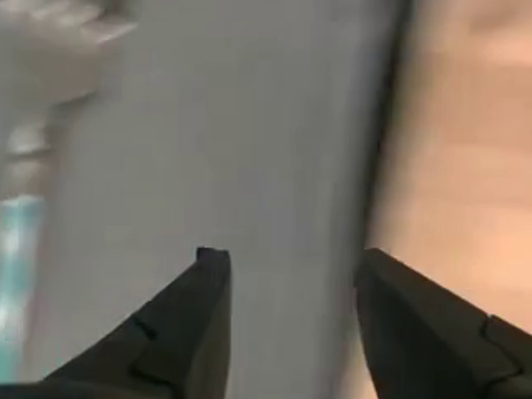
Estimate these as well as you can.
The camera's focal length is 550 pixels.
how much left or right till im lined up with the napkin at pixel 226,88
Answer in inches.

About 0.7 in to the left, I think.

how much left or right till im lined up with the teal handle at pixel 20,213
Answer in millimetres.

That's 80 mm to the left.

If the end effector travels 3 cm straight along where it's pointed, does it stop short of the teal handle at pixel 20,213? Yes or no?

yes

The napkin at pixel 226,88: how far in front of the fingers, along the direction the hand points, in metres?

0.053 m in the pointing direction.

